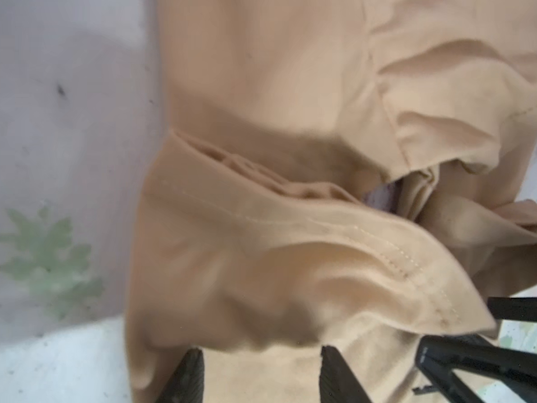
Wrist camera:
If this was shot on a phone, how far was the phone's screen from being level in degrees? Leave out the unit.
32
